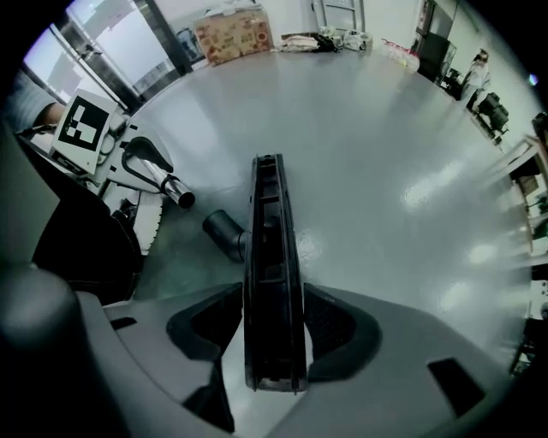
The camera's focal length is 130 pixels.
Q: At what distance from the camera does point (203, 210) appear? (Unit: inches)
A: 8.8 in
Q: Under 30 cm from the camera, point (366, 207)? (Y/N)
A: Y
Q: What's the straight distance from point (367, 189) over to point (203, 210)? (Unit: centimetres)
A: 29.2 cm
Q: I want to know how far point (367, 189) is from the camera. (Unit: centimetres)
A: 18.8 cm
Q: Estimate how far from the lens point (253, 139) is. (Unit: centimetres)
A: 26.0 cm
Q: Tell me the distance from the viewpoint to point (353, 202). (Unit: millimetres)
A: 187 mm
